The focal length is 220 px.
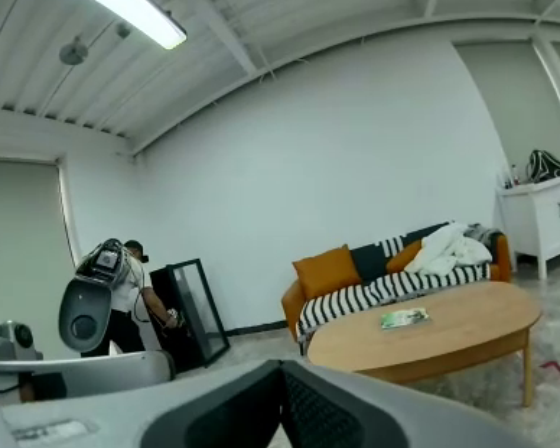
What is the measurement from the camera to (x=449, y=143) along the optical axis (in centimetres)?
169.6

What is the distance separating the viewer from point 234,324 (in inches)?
92.89

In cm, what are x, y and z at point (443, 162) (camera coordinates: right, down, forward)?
(148.7, -60.1, 171.9)

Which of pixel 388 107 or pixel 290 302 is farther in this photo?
pixel 388 107

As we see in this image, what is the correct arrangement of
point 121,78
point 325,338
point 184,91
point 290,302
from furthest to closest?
point 184,91 > point 121,78 > point 290,302 > point 325,338

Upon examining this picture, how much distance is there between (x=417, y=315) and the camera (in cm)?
77.2

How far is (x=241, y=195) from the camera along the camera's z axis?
2291mm

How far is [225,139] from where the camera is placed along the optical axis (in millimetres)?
2342

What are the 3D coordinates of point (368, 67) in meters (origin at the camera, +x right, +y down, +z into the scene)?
(0.865, -1.585, 1.895)

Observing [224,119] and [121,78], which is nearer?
[121,78]

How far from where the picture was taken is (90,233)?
1.825 meters

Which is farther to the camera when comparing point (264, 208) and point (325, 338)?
point (264, 208)

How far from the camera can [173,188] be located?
2558 mm

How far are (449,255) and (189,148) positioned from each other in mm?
2791

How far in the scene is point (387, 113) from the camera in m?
1.863

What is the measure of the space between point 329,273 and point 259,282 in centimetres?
83.0

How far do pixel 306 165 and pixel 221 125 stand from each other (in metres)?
1.093

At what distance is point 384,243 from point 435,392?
1.274 meters

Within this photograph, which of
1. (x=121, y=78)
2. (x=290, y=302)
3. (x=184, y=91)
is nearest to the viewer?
(x=290, y=302)

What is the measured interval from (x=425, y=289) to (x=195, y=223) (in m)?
2.337

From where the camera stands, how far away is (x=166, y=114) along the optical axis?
2.409 metres

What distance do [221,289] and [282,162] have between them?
1.545m

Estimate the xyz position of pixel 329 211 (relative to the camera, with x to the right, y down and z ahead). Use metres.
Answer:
(0.467, -0.119, 2.032)
